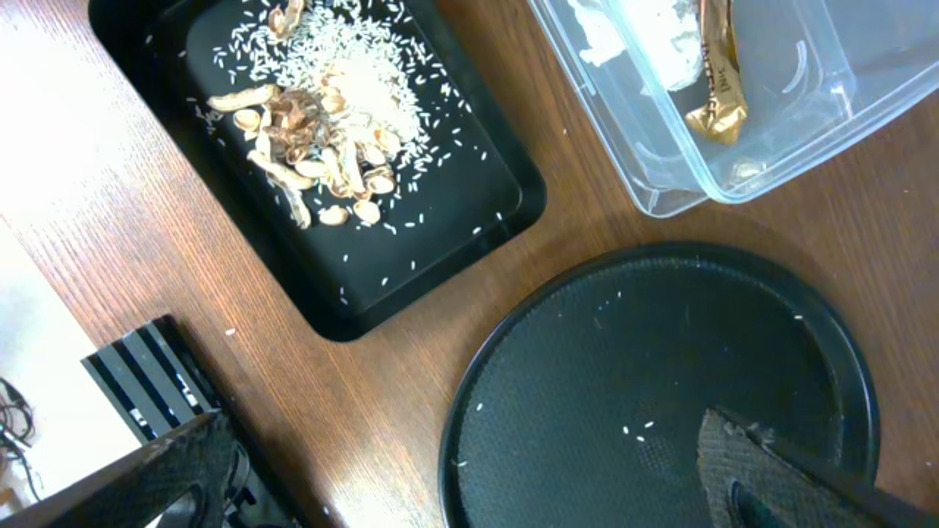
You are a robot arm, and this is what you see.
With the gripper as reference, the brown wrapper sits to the right.
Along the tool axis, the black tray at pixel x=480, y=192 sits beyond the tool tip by 0.274 m.
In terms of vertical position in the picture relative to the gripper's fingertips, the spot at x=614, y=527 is further down.
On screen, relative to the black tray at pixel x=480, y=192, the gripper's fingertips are lower.
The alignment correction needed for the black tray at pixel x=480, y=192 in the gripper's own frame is 0.007 m right and 0.036 m down.
